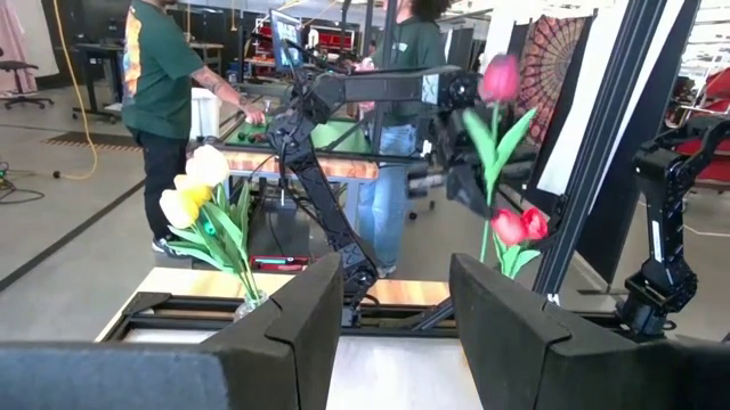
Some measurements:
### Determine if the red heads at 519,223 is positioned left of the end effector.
no

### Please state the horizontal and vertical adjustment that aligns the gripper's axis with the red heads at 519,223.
18.4 cm to the right / 12.5 cm down

